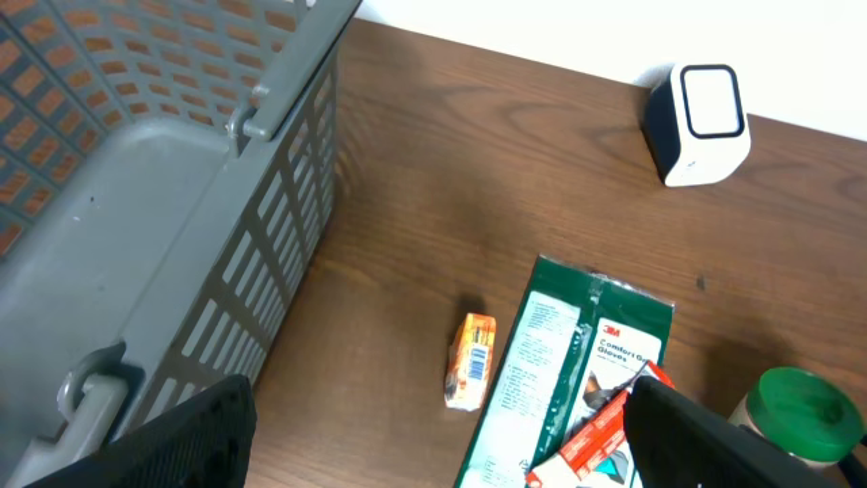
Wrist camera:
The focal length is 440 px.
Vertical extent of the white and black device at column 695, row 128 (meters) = 0.086
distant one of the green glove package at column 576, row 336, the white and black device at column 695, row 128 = white and black device
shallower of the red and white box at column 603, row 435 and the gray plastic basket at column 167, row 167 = red and white box
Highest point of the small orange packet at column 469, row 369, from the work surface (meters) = 0.053
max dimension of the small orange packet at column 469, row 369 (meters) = 0.078
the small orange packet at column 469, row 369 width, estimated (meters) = 0.036
